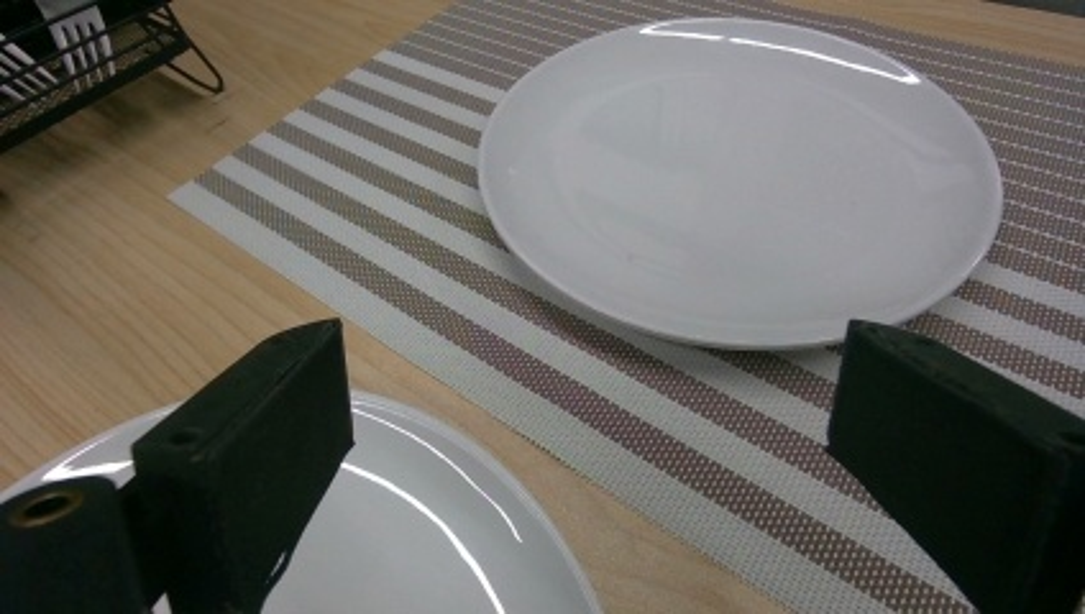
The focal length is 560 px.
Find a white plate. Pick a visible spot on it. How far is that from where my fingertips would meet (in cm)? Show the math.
Where the fingertips would meet: at (584, 339), depth ~ 11.2 cm
White plate: at (740, 182), depth ~ 23.4 cm
Forward = object depth - fingertip depth = 23.4 - 11.2 = 12.2 cm
Right of the fingertips ~ 7.6 cm
Down from the fingertips ~ -5.9 cm
Distance = sqrt(forward**2 + right**2 + down**2) = sqrt(12.2**2 + 7.6**2 + (-5.9)**2) = 15.5 cm
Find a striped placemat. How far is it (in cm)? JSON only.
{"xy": [687, 425], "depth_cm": 17.6}
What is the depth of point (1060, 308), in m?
0.190
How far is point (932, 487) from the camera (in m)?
0.073
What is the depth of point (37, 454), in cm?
19.1
